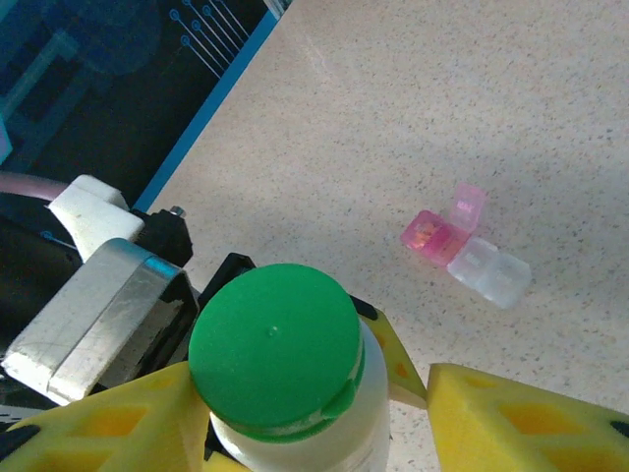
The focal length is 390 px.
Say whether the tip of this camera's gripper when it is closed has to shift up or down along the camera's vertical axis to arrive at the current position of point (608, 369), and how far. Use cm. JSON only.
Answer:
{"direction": "down", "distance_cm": 5.7}

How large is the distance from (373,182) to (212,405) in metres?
0.399

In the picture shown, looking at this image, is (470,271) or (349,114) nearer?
(470,271)

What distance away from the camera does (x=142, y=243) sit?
4.56 inches

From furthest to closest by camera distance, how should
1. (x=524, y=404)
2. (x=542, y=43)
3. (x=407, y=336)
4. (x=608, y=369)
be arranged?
(x=542, y=43) > (x=407, y=336) > (x=608, y=369) > (x=524, y=404)

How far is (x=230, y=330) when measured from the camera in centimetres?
8.4

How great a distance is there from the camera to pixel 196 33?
2.372 ft

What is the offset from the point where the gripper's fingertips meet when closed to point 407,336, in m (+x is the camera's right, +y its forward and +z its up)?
(0.082, 0.258, -0.054)

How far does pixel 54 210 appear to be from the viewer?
0.120 m

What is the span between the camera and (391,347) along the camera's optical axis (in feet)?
0.492

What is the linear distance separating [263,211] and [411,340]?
27.0cm

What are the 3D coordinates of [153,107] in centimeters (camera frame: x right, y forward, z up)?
(-30.2, 71.1, 24.6)

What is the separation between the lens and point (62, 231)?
66.7cm

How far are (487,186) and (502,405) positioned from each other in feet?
1.133

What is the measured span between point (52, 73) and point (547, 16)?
0.686 metres

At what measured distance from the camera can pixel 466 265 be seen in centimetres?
32.9

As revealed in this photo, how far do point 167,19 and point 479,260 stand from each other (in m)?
0.676

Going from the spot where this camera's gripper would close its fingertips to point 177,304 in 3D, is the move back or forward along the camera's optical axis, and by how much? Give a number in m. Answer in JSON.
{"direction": "forward", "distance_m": 0.023}

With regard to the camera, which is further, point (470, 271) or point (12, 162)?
point (12, 162)

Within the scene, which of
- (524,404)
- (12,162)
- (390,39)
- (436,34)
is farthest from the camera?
(12,162)

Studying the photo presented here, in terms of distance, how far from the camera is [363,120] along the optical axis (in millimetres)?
505

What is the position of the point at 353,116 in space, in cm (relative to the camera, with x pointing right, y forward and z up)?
(5.0, 51.9, 16.6)

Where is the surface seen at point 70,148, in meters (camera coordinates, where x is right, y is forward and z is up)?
(-0.410, 0.636, 0.152)

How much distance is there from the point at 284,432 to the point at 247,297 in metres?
0.029

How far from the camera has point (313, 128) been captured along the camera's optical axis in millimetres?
550

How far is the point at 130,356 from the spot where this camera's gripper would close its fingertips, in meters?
0.050

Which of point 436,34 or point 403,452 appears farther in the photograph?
point 436,34
